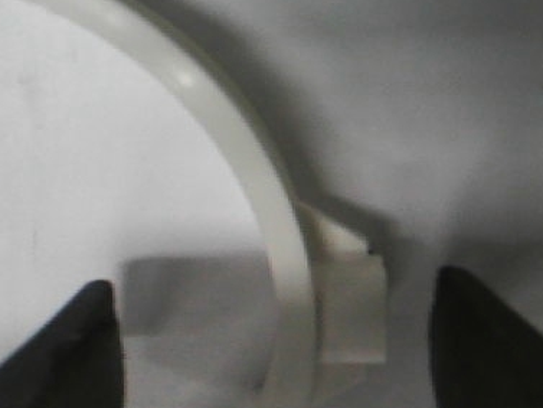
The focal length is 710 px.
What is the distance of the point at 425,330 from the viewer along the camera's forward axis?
0.433 feet

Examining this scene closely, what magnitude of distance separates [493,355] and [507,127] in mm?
53

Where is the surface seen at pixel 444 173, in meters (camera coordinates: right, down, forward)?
(0.032, -0.006, 0.130)

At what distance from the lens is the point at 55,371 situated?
87mm

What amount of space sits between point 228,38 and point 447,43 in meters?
0.039

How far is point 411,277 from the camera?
135mm

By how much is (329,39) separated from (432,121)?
2.4 cm

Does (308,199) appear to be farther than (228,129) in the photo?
Yes

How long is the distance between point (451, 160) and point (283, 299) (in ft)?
0.134

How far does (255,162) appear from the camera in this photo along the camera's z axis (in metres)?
0.110

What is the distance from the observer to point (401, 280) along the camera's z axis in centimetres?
13.5

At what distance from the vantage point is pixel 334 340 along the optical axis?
121 mm

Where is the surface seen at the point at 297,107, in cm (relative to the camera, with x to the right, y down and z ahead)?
(0.5, -1.7, 12.7)

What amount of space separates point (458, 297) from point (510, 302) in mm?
36

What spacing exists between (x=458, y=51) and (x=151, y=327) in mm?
76

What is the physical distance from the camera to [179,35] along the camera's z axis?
11.9 cm

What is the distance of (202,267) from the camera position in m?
0.134

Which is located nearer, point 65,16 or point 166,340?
point 65,16

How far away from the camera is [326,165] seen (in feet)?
0.426

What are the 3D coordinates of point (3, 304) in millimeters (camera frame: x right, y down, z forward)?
(-50, 19, 136)

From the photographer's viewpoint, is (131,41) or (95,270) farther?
(95,270)
